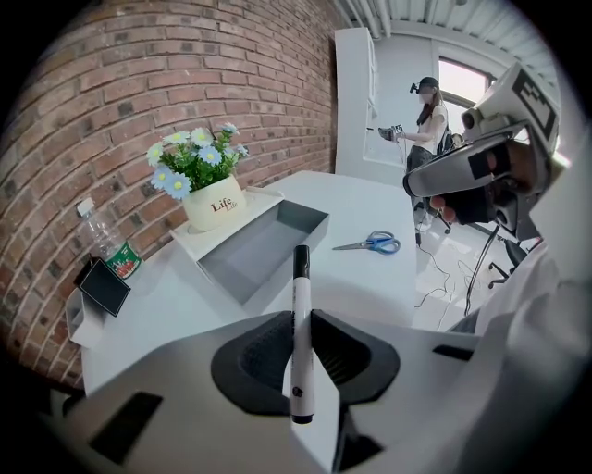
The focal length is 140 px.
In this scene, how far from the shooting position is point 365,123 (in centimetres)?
84.4

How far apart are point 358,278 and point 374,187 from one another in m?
0.499

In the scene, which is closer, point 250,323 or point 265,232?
point 250,323

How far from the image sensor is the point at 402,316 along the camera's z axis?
0.555 feet

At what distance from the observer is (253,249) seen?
290 mm

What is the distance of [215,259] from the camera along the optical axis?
24.1 centimetres

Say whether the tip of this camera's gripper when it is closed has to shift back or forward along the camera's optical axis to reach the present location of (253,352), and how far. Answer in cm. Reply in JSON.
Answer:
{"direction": "back", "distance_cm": 5.4}

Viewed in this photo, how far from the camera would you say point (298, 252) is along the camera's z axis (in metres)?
0.138

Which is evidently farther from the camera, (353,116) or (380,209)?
(353,116)

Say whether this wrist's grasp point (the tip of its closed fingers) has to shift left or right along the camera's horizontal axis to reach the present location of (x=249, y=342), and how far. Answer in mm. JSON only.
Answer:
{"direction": "left", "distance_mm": 32}

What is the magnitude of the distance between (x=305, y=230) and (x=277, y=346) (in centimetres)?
26.9

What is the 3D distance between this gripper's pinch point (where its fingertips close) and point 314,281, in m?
0.125

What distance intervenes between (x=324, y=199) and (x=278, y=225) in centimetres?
21.2

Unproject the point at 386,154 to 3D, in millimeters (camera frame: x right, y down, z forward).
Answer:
(842, -812, 1083)

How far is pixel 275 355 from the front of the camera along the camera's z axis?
0.073 m

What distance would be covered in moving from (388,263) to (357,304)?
0.114 meters

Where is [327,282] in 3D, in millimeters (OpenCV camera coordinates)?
(51, 74, 228)

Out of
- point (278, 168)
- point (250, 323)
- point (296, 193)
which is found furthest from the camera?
point (278, 168)

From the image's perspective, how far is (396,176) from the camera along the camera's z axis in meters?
0.985

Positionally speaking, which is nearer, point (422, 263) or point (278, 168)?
point (278, 168)

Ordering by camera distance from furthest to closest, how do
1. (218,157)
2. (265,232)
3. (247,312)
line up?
1. (265,232)
2. (218,157)
3. (247,312)

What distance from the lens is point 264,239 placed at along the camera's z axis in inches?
12.27

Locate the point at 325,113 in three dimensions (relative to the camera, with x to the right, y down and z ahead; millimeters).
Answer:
(212, -976, 858)

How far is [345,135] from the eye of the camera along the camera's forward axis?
0.976 metres

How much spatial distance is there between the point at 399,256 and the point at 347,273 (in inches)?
5.06

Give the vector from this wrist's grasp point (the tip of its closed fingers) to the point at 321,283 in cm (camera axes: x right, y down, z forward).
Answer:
(3.2, 2.2, 11.8)

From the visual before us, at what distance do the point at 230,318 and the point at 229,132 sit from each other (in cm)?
29.9
